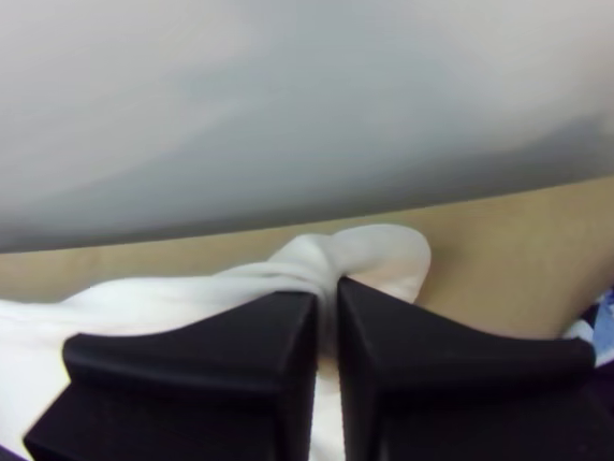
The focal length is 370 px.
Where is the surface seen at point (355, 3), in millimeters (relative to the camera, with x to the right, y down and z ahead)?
(25, -122, 171)

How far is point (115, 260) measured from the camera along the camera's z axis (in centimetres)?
28.7

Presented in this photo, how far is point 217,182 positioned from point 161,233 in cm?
9.7

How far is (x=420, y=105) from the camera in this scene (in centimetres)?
24.7

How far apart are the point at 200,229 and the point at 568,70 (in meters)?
0.367

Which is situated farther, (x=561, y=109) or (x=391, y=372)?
(x=561, y=109)

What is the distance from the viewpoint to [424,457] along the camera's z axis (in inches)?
1.32

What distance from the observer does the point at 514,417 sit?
0.121ft

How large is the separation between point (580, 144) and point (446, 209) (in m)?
0.205

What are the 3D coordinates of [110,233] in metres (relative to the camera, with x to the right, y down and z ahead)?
(-0.209, 0.008, 0.352)

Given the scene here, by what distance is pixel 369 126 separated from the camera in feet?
0.857

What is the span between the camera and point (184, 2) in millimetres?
159

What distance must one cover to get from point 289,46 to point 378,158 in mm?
132

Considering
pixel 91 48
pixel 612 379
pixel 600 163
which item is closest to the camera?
pixel 612 379

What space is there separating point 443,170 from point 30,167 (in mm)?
374

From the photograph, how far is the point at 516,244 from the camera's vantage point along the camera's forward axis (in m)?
0.236

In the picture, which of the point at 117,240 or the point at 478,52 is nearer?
the point at 478,52

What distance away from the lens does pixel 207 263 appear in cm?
27.2

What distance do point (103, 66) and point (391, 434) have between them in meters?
0.233

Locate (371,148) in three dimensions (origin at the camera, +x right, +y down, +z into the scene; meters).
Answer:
(0.051, -0.064, 0.285)

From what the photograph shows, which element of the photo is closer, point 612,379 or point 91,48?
point 612,379

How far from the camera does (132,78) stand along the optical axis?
0.197 meters

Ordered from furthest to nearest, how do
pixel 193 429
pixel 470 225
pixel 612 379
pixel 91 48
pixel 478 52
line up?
pixel 470 225 → pixel 478 52 → pixel 91 48 → pixel 612 379 → pixel 193 429
